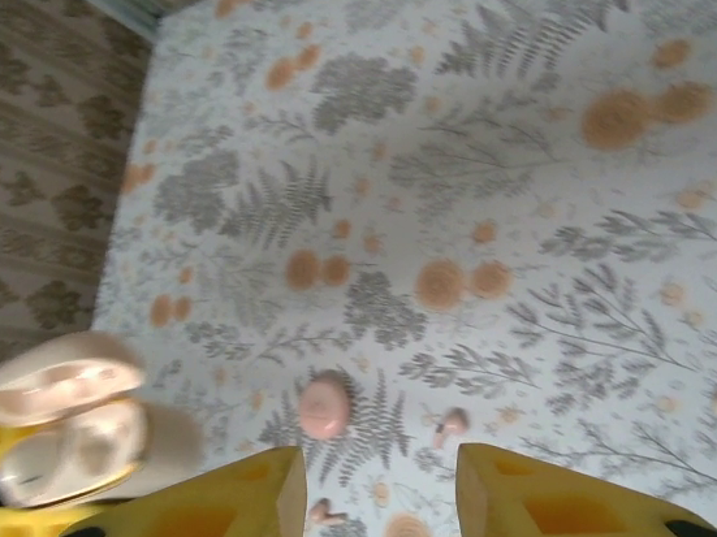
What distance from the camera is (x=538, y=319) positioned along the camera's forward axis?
0.352 meters

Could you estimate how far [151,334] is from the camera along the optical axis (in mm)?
603

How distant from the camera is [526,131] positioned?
15.31 inches

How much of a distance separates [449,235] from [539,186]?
7.8 centimetres

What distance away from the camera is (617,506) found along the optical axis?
6.5cm

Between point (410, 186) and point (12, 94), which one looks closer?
point (410, 186)

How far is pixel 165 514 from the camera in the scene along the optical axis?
69 mm

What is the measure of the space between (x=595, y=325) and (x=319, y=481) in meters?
0.255

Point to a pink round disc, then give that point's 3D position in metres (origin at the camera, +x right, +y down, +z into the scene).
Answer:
(324, 406), at (-0.027, 0.112, 0.414)

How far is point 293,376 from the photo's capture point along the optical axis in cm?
46.6

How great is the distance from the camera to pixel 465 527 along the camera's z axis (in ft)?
0.282

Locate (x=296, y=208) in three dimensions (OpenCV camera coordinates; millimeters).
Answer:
(-62, -60, 512)

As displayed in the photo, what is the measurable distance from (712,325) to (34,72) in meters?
0.819

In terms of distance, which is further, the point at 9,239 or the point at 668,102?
the point at 9,239

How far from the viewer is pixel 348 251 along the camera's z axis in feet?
1.518

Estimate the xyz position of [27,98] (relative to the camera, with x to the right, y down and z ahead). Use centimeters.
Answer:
(-44.1, -22.7, 68.7)

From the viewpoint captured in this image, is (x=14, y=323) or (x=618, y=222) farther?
(x=14, y=323)

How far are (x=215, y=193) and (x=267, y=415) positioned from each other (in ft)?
0.877
